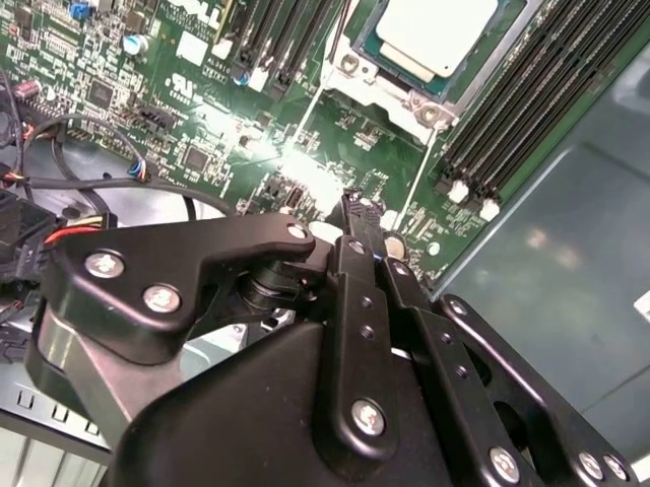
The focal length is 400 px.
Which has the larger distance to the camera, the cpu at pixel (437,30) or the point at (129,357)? The more distant is the cpu at pixel (437,30).
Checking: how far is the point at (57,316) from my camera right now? 6.8 centimetres.
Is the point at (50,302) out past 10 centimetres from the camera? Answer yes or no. No
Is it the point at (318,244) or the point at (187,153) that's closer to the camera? The point at (318,244) is nearer.
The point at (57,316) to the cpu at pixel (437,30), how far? roughly 18.1 centimetres
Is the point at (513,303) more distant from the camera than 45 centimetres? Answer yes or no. No
